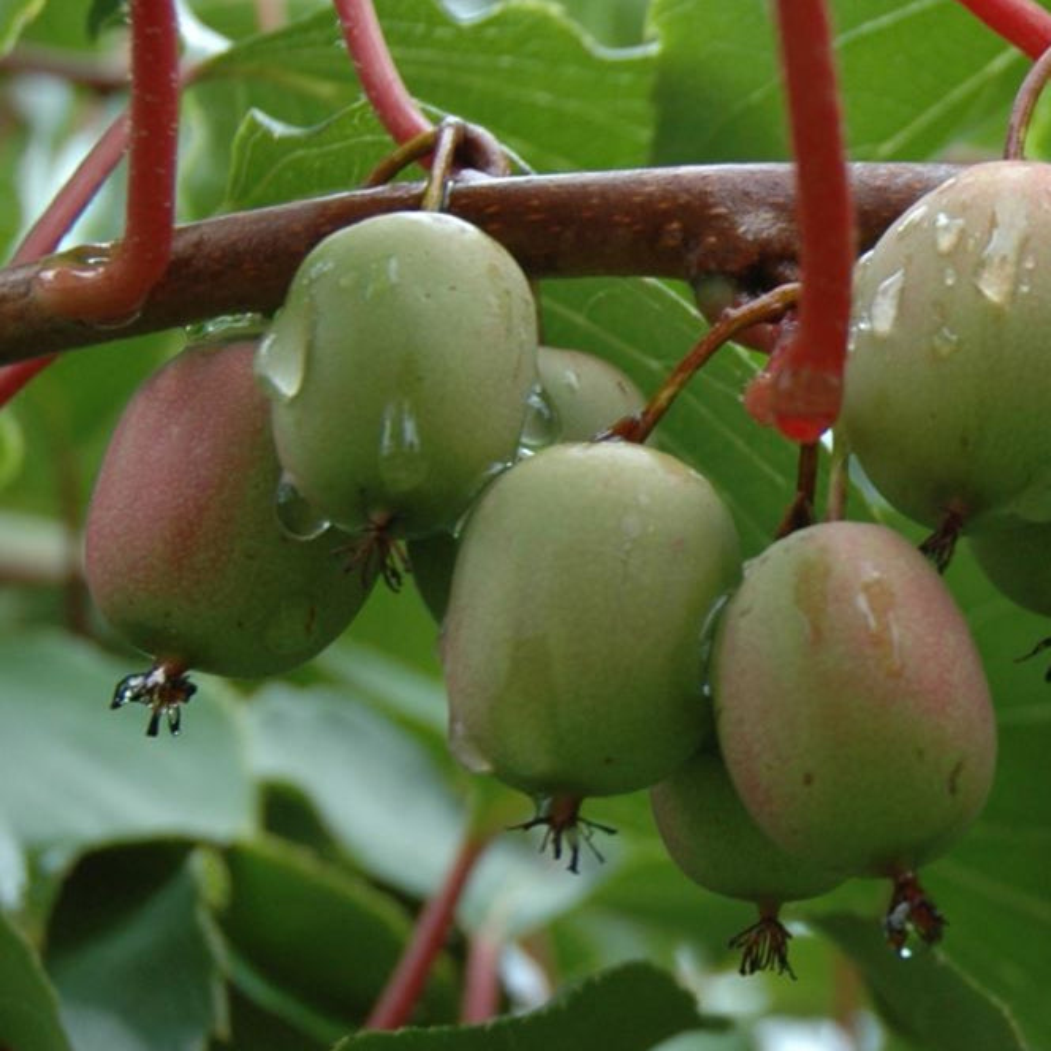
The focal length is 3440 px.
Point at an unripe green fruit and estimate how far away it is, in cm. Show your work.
Position in the image: (584, 619)
Edge pixels: (540, 793), (629, 445)
Size in pixels = √((629 − 540)² + (793 − 445)²) = 359 px
Actual size ≈ 2.6 cm
Distance = focal length × actual size ÷ size in pixels = 3440 × 2.6 ÷ 359 = 24.9 cm
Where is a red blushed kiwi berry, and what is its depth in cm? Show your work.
Position in the image: (853, 703)
Edge pixels: (809, 529), (933, 934)
Size in pixels = √((933 − 809)² + (934 − 529)²) = 424 px
Actual size ≈ 3.0 cm
Distance = focal length × actual size ÷ size in pixels = 3440 × 3.0 ÷ 424 = 24.3 cm
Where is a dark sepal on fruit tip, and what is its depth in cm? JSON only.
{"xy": [564, 828], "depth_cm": 25.9}
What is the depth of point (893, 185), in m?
0.27
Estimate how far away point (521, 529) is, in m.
0.25
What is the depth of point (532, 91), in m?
0.38
